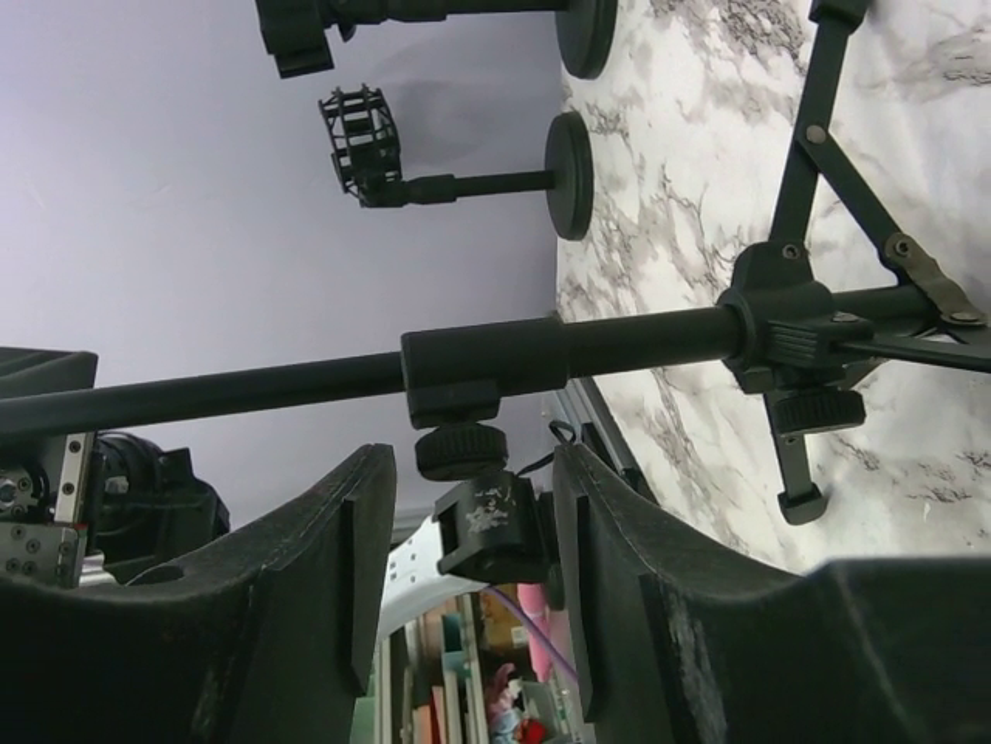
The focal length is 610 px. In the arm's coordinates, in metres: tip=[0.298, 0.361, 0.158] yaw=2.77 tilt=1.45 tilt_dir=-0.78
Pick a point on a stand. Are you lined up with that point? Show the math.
Stand: at (294, 24)
Going straight down, the gripper lands at: (786, 427)
Error right in the image: about -0.351 m
Error up in the image: about 0.114 m
Image right, in the arm's axes = (cos(yaw), sin(yaw)) = (cos(2.77), sin(2.77)) = (-0.932, 0.363)
Image up, in the arm's axes = (-sin(yaw), cos(yaw)) = (-0.363, -0.932)
Move = error right * image right + error up * image up = -0.351 * (-0.932, 0.363) + 0.114 * (-0.363, -0.932) = (0.286, -0.234) m
Target = tip + move = (0.298, 0.361) + (0.286, -0.234) = (0.584, 0.127) m
Length of the move = sqrt(0.286^2 + (-0.234)^2) = 0.370 m
Lined up (within 0.02 m)? 0.370 >= 0.02, so no
